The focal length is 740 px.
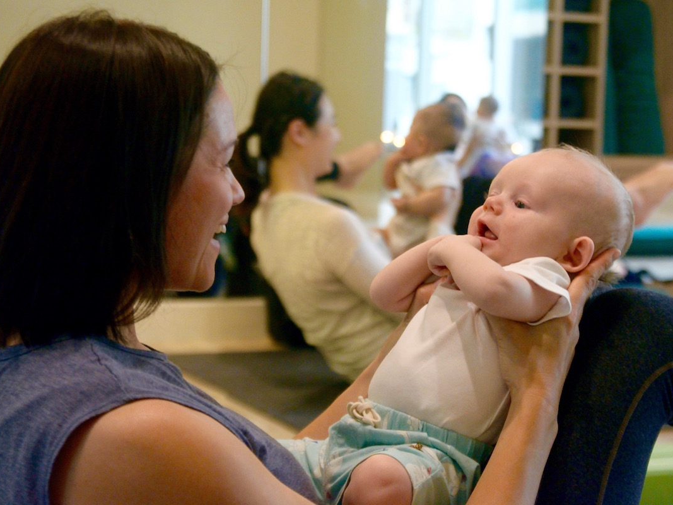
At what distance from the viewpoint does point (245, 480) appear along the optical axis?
2.26ft

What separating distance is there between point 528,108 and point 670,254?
117 centimetres

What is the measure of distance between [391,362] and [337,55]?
270 centimetres

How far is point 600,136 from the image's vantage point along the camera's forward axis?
220 inches

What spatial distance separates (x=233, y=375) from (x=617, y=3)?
15.0 ft

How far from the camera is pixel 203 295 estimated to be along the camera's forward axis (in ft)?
12.0

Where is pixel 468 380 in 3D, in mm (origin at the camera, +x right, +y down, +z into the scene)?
(174, 168, 980)

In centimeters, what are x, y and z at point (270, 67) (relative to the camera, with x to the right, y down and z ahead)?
(-24, -67, 271)

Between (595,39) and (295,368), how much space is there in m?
3.74

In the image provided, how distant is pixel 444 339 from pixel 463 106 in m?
2.03

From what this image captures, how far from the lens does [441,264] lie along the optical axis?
1018mm

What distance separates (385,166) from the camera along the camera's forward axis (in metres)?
2.96

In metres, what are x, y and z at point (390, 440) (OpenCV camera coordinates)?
(0.07, 0.25, 0.98)

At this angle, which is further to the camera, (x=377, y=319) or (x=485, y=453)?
(x=377, y=319)

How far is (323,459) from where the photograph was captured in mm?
1032

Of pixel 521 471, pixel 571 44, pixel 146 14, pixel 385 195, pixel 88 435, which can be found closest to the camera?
pixel 88 435

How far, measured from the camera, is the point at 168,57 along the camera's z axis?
2.40ft

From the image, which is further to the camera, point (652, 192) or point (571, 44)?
point (571, 44)

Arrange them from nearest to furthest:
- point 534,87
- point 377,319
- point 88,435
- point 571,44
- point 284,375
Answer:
point 88,435, point 377,319, point 284,375, point 534,87, point 571,44

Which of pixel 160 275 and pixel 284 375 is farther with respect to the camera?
pixel 284 375

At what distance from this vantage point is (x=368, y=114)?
13.2 ft

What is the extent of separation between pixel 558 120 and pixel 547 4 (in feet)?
2.70

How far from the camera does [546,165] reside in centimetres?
105
